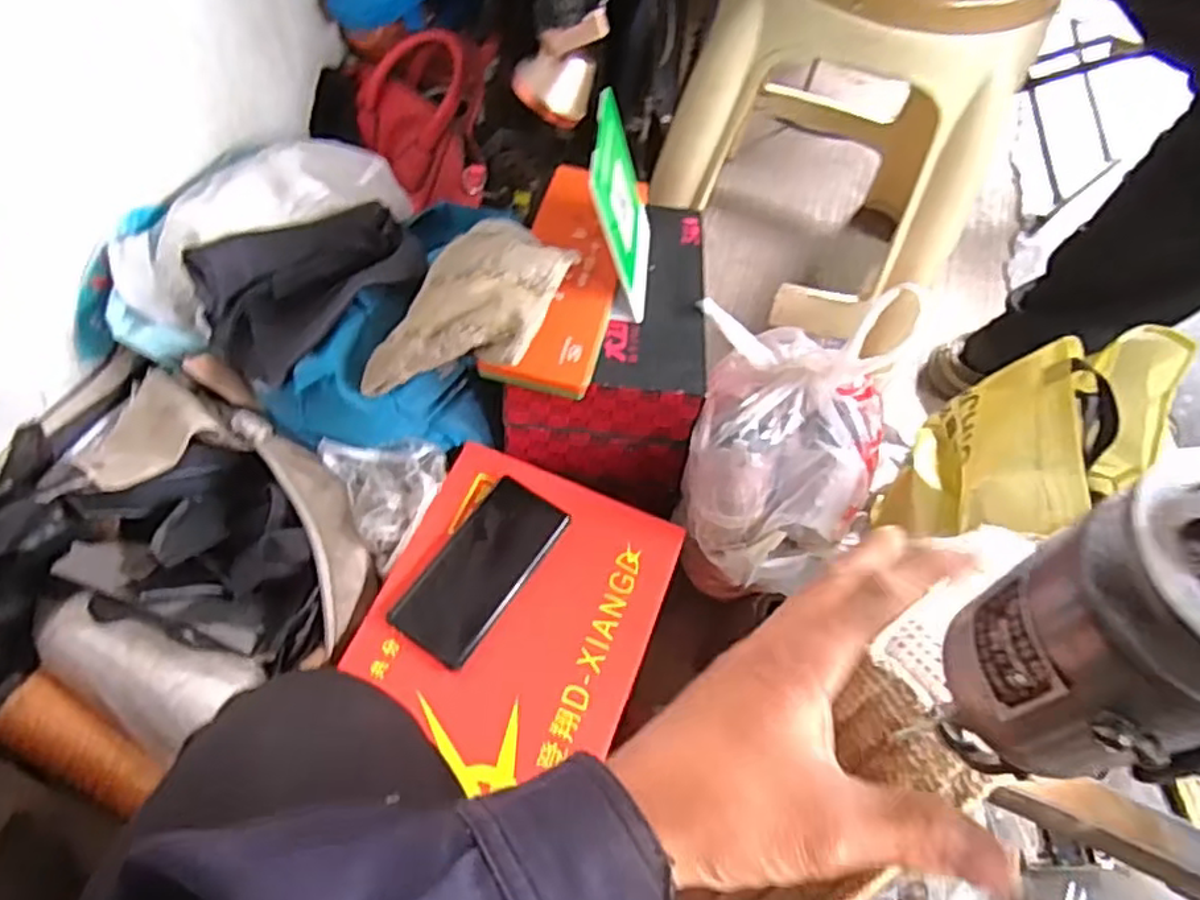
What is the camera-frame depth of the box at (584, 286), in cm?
68.4
